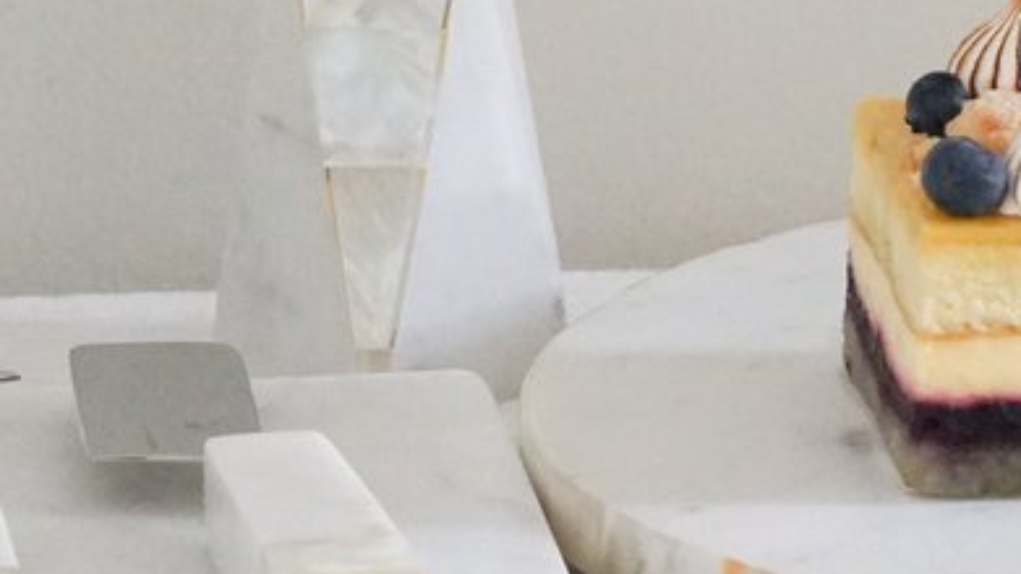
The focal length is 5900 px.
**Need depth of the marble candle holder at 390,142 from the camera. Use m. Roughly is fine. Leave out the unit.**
1.3

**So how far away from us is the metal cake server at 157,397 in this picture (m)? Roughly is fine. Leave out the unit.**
1.2

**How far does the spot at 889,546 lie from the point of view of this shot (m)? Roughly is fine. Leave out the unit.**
1.1

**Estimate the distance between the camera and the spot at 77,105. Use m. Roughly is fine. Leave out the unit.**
1.5

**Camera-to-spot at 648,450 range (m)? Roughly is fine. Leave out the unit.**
1.2

